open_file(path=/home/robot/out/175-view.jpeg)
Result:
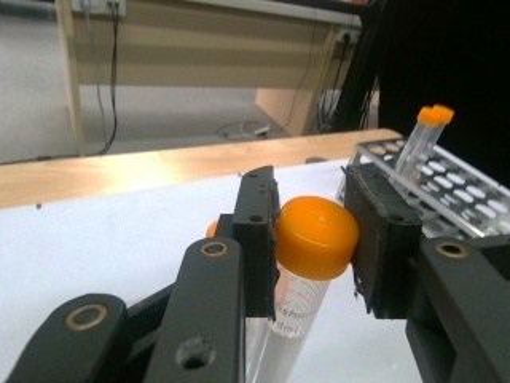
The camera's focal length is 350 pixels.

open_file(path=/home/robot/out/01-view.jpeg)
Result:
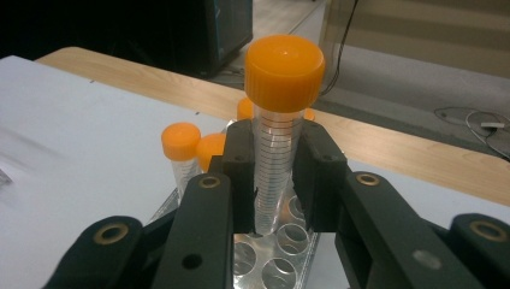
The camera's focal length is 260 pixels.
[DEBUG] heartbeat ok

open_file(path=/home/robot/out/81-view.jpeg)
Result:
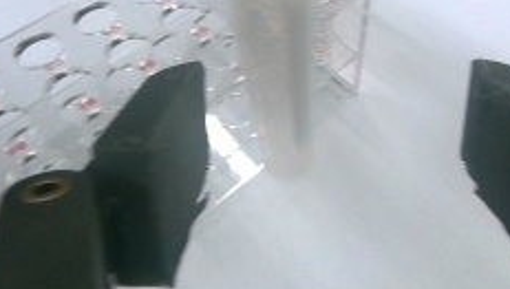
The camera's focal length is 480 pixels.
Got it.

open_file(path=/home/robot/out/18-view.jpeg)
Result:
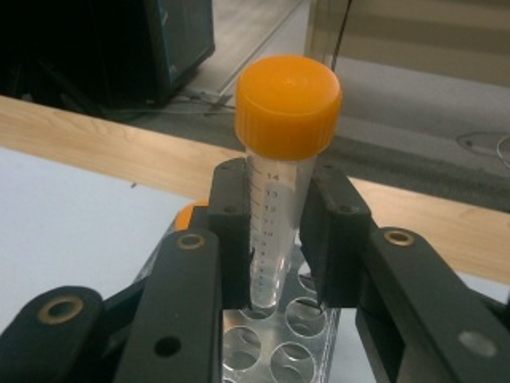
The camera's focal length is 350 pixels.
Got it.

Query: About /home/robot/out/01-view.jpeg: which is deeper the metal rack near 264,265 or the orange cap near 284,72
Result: The metal rack.
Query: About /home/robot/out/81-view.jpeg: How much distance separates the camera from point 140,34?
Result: 18.3 cm.
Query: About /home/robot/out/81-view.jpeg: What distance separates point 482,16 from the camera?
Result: 26.1 cm.
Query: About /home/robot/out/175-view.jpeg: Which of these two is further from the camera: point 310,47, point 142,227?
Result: Point 310,47.
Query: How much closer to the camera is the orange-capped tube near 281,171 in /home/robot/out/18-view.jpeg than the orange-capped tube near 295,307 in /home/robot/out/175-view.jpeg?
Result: 2.9 cm.
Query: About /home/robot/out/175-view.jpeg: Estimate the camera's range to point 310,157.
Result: 52.1 cm.
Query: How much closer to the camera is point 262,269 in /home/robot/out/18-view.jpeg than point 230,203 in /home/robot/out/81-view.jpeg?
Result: 11.2 cm.
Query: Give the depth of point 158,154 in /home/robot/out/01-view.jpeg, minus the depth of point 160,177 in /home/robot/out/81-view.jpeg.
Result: 22.6 cm.
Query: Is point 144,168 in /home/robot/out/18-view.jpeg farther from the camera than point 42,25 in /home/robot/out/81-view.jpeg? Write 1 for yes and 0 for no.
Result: 1
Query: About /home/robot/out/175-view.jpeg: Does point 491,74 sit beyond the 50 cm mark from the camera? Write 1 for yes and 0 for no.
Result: 1
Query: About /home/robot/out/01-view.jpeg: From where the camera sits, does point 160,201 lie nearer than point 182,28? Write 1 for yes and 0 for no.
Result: 1
